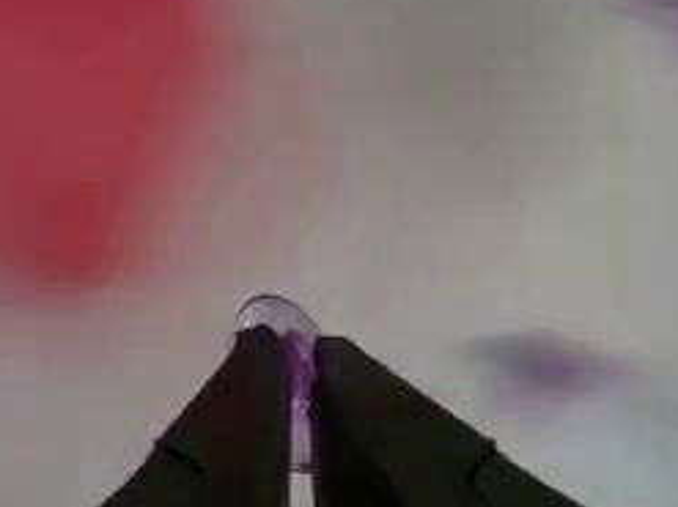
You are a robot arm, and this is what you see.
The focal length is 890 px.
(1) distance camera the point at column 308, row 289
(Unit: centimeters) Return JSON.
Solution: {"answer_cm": 23.0}
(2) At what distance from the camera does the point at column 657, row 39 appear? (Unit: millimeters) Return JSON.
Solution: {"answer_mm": 259}
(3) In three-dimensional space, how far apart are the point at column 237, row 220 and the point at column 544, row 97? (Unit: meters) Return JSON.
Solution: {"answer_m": 0.091}
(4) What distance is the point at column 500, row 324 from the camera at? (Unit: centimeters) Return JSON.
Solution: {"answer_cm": 22.5}
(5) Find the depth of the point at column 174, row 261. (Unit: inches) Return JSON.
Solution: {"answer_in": 9.2}
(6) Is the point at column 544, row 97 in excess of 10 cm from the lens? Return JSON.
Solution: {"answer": true}
